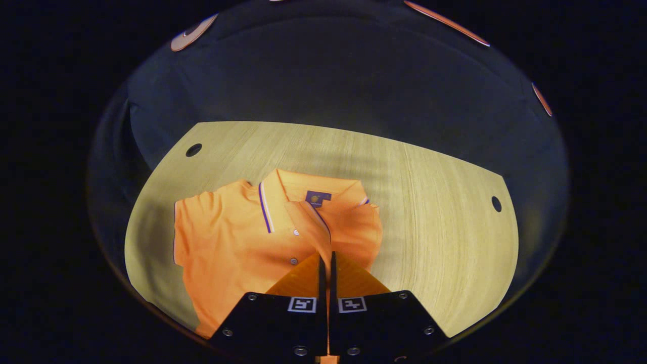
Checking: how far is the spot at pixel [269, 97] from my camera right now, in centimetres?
Looks like 30.2 centimetres.
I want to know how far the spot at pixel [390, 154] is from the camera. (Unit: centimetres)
Somewhere near 32.5 centimetres.
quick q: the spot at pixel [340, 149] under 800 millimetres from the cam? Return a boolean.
True
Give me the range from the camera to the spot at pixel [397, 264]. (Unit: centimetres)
18.9 centimetres or so.
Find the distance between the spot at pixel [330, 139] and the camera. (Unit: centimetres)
It's roughly 34.5 centimetres from the lens.
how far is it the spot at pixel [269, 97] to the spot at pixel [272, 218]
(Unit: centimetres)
I get 29.5 centimetres.
